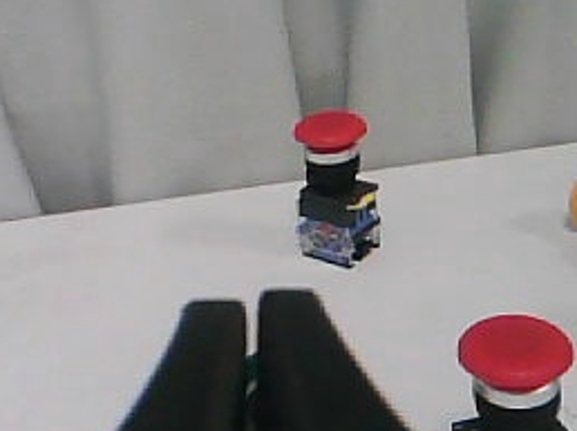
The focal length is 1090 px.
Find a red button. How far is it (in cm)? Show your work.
Location: (517, 353)
Edges: (459, 353), (573, 353)
Apparent span = 573 − 459 = 114 px
True span ≈ 3.7 cm
Depth = focal length × true span / apparent span = 1090 × 3.7 / 114 = 35.4 cm
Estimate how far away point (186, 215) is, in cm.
66.6
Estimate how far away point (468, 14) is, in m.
0.68
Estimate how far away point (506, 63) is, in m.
0.69
